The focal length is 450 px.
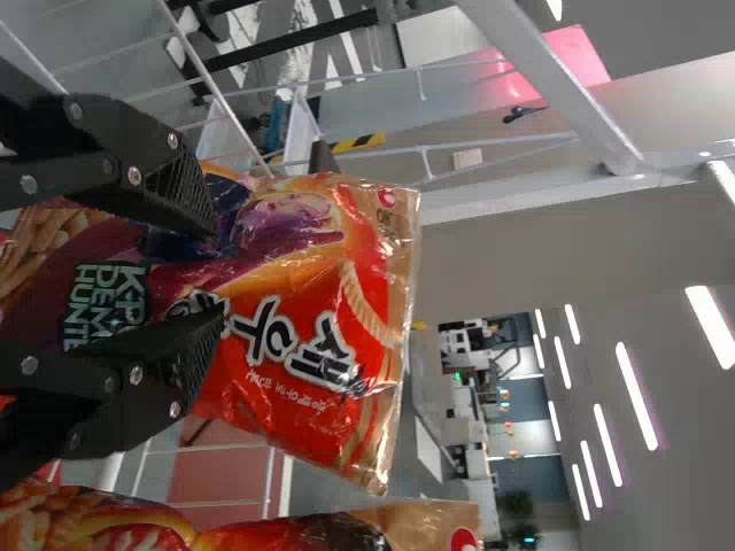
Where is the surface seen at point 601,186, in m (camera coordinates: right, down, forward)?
(0.135, -0.051, 0.266)

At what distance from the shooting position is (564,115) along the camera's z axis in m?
0.231

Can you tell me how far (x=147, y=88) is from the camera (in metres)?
1.887

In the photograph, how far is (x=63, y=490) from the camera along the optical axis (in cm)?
17.2

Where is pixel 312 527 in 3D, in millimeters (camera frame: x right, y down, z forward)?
(-22, 92, 163)

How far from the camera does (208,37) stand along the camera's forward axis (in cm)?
239.3

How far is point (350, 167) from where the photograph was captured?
207.2 cm

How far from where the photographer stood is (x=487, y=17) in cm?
19.2

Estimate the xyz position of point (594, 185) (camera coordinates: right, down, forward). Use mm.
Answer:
(131, -52, 266)

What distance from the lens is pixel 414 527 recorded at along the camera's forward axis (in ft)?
0.537

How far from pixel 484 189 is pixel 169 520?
22.9 centimetres

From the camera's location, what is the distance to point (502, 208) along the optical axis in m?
0.274

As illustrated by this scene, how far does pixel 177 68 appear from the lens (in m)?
2.104

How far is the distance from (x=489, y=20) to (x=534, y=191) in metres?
0.106
